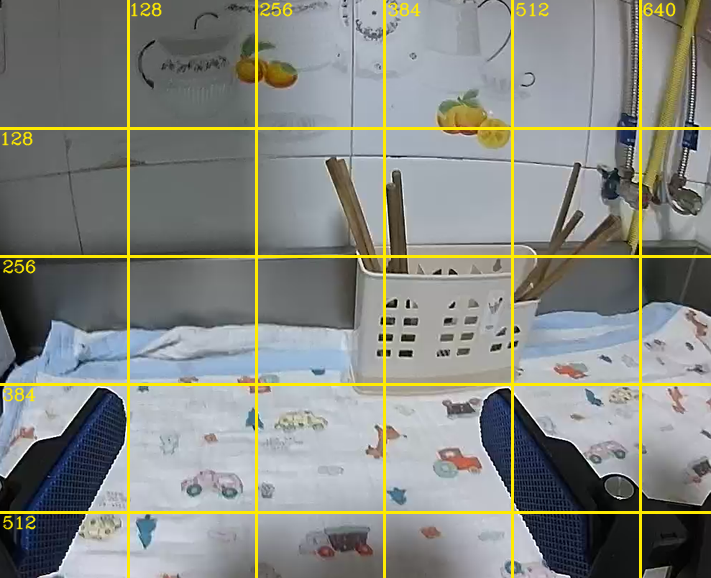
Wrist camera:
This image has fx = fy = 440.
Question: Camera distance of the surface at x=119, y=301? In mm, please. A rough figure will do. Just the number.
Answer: 476

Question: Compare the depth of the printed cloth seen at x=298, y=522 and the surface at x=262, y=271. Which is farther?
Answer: surface at x=262, y=271

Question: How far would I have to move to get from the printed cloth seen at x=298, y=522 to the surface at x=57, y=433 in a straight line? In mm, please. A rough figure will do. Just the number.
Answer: 256

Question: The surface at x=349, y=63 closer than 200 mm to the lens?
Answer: nope

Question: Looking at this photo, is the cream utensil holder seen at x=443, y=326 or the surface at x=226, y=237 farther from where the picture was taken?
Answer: surface at x=226, y=237

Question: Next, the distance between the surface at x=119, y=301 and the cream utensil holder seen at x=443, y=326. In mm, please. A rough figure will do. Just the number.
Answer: 370

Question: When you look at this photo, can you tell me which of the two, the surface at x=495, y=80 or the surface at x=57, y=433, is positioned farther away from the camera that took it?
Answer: surface at x=495, y=80

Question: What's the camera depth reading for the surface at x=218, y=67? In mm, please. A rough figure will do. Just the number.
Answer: 409

